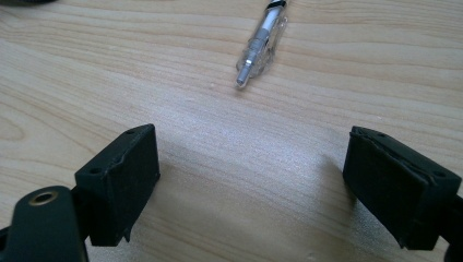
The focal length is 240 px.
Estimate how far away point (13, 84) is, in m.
0.12
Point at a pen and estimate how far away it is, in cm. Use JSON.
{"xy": [256, 59], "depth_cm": 11.8}
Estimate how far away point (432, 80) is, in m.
0.12
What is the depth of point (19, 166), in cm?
10.3
